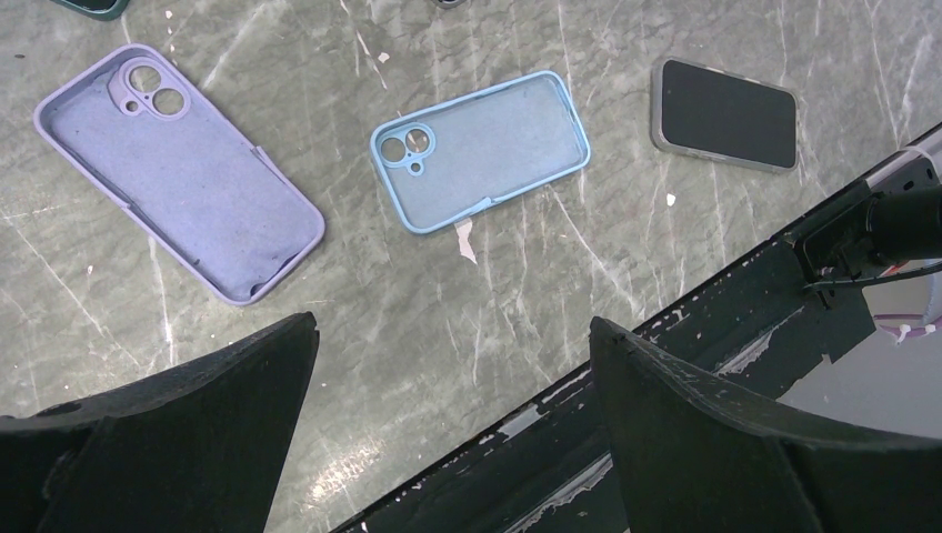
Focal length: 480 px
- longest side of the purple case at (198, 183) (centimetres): 15
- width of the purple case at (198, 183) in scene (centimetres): 8
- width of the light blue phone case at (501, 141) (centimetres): 8
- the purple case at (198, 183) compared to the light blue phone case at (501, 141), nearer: purple case
